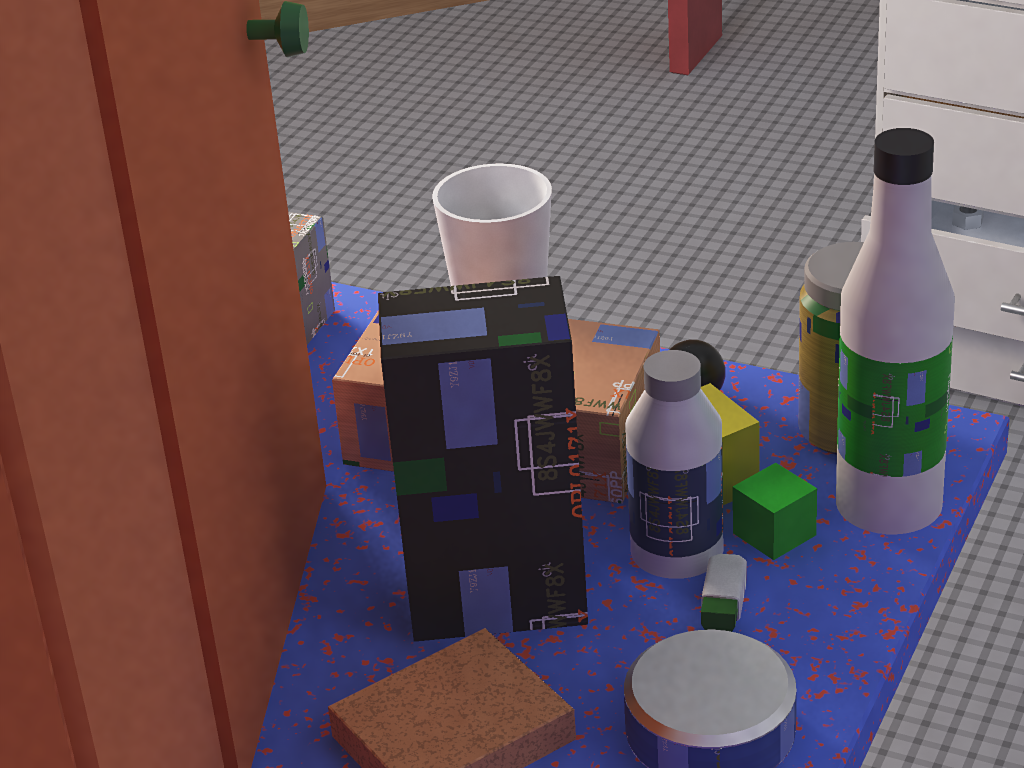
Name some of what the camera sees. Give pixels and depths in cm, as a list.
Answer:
- box (455, 712): 108.3 cm

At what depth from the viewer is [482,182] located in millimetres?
1369

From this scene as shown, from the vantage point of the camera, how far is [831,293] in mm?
1214

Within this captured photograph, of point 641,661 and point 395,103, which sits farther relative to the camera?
point 395,103

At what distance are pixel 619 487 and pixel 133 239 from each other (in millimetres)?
430

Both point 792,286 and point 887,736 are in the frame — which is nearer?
point 887,736

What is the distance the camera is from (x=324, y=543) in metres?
1.238

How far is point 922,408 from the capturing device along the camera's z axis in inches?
45.94

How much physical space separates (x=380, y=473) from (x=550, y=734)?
0.863ft

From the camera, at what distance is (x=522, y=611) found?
3.792 ft

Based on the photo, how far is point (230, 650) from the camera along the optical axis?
104.4cm

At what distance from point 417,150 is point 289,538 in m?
2.422

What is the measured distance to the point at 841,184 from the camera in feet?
11.062

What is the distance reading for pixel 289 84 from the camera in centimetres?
378.6

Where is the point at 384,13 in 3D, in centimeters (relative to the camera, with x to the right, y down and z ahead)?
(-23.4, -67.9, 398.2)

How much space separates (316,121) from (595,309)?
0.783m

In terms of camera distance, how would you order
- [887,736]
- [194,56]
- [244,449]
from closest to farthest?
1. [194,56]
2. [244,449]
3. [887,736]

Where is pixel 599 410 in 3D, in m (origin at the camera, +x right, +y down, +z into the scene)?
(0.049, 0.015, 1.221)
